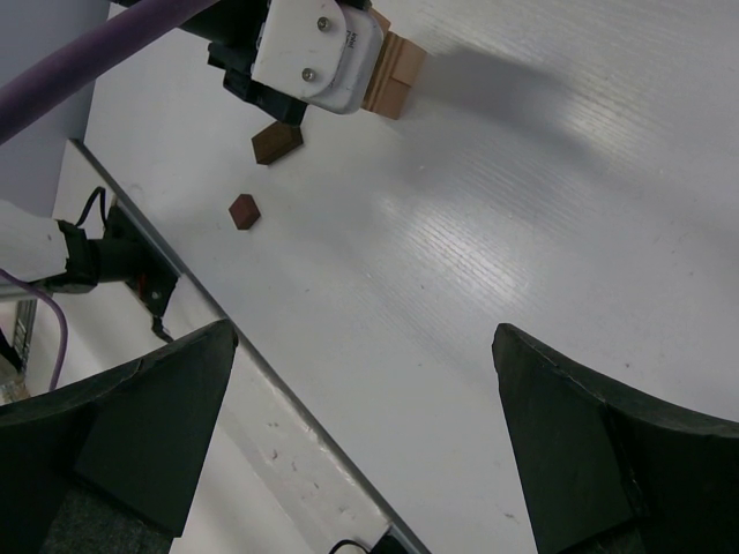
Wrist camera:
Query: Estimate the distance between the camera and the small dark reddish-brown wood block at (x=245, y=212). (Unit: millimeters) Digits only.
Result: 499
